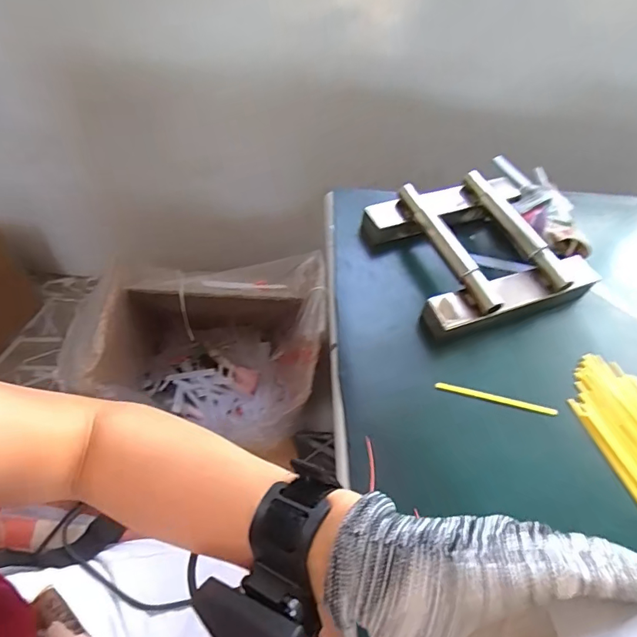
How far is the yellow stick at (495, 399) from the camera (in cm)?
42.5
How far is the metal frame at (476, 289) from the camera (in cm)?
50.9
